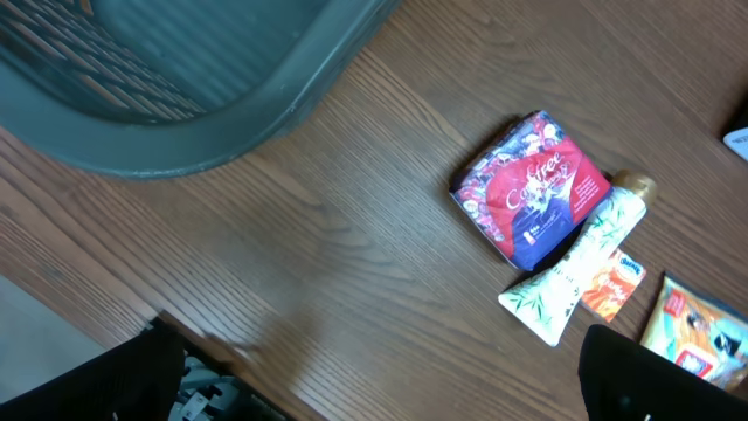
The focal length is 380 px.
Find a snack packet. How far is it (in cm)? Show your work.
Pixel: (622, 274)
Edges: (592, 312), (632, 260)
Size in pixels = sqrt((632 - 592)^2 + (312 - 260)^2) = 66 px
True size ≈ 7.4 cm
Depth = focal length * true size / size in pixels = 380 * 7.4 / 66 = 42.6 cm
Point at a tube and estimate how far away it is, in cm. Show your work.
Pixel: (541, 299)
Edges: (525, 323), (649, 178)
Size in pixels = sqrt((649 - 525)^2 + (323 - 178)^2) = 191 px
True size ≈ 21.6 cm
Depth = focal length * true size / size in pixels = 380 * 21.6 / 191 = 43.0 cm
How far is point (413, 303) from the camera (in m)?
0.43
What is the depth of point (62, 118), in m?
0.17
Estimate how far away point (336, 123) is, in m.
0.41
